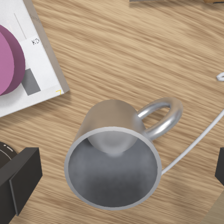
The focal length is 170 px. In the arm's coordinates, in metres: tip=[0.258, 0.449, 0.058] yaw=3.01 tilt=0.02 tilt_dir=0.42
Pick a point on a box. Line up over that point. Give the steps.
Box: at (37, 56)
Where the gripper would land: (120, 111)
Gap right in the picture: about -0.079 m
Gap up in the picture: about 0.061 m
Picture right, in the arm's axes = (cos(yaw), sin(yaw)) = (cos(3.01), sin(3.01)) = (-0.991, 0.131)
Picture up, in the arm's axes = (-sin(yaw), cos(yaw)) = (-0.131, -0.991)
Move = gap right * picture right + gap up * picture up = -0.079 * (-0.991, 0.131) + 0.061 * (-0.131, -0.991) = (0.070, -0.071) m
New position = tip + move = (0.258, 0.449) + (0.070, -0.071) = (0.328, 0.378) m
Length of the move = sqrt(0.070^2 + (-0.071)^2) = 0.100 m
Lined up before moving (within 0.02 m)? 0.100 >= 0.02, so no
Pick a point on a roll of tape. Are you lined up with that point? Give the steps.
Roll of tape: at (0, 52)
Where the gripper would land: (120, 111)
Gap right in the picture: about -0.100 m
Gap up in the picture: about 0.063 m
Picture right, in the arm's axes = (cos(yaw), sin(yaw)) = (cos(3.01), sin(3.01)) = (-0.991, 0.131)
Picture up, in the arm's axes = (-sin(yaw), cos(yaw)) = (-0.131, -0.991)
Move = gap right * picture right + gap up * picture up = -0.100 * (-0.991, 0.131) + 0.063 * (-0.131, -0.991) = (0.091, -0.076) m
New position = tip + move = (0.258, 0.449) + (0.091, -0.076) = (0.349, 0.373) m
Length of the move = sqrt(0.091^2 + (-0.076)^2) = 0.119 m
Lined up (within 0.02 m)? 0.119 >= 0.02, so no
